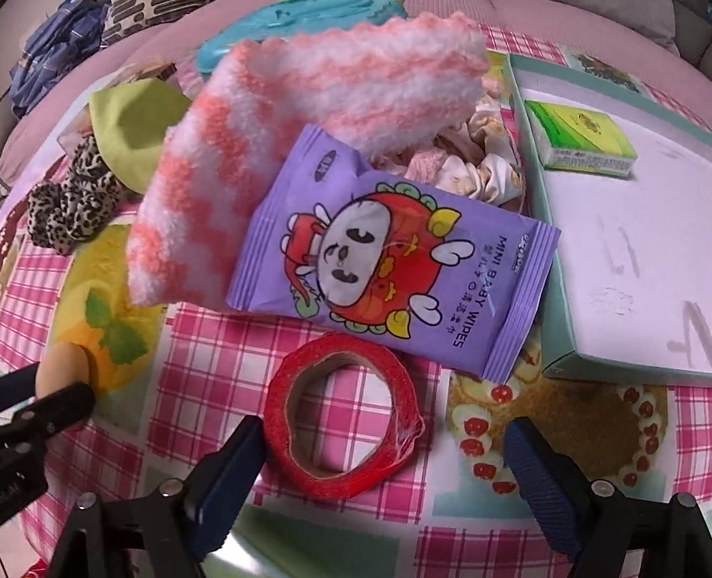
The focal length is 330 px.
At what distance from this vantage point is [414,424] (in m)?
0.087

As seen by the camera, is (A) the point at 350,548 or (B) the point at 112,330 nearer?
(A) the point at 350,548

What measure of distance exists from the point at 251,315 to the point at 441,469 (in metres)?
0.088

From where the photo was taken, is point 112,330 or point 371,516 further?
point 112,330

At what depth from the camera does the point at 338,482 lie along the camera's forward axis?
0.083 metres

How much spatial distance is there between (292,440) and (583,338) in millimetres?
110

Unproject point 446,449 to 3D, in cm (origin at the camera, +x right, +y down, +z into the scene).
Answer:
(2.8, 5.1, 9.4)

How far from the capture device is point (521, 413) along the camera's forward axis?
9.6 cm

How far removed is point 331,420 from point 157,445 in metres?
0.073

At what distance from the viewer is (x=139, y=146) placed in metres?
0.127

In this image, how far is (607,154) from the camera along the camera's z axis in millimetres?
124

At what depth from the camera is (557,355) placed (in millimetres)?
88

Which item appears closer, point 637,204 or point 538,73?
point 637,204

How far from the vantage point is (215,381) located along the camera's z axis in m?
0.113

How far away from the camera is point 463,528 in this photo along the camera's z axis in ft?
0.264

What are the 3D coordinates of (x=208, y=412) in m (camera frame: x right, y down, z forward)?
(-0.055, 0.044, 0.108)
